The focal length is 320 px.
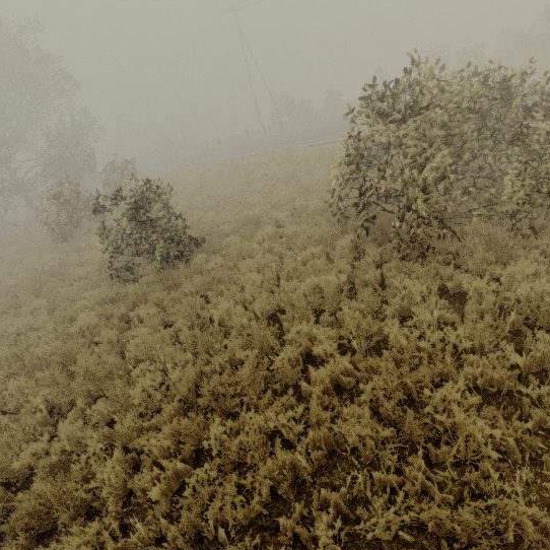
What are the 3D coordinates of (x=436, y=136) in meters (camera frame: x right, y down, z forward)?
(3.42, -2.95, 7.08)

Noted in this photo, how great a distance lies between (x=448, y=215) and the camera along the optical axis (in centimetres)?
761

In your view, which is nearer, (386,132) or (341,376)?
(341,376)

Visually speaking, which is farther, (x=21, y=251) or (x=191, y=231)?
(x=21, y=251)

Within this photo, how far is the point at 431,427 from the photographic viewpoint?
4.07 meters

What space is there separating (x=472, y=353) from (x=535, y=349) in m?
0.73

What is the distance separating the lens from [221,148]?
32811 millimetres

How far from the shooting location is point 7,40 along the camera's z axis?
78.1 ft

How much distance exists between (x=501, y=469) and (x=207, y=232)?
1066 cm

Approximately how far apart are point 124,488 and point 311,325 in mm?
3645

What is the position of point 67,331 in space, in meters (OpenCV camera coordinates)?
(-5.16, 1.39, 7.82)

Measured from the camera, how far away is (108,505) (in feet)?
13.9

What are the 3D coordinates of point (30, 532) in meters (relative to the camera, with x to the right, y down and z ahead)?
(-3.10, 3.26, 3.97)

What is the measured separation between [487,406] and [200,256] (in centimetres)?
740

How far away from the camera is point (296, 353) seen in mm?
5379

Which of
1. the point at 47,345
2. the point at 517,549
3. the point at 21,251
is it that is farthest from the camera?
the point at 21,251

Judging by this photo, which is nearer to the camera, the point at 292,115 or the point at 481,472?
the point at 481,472

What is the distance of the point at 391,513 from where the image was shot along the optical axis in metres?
2.98

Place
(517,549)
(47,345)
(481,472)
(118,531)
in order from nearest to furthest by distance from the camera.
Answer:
(517,549), (481,472), (118,531), (47,345)

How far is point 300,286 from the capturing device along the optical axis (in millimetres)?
6448

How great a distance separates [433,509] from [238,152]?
27.5 meters

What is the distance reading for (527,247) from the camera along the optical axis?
620 centimetres
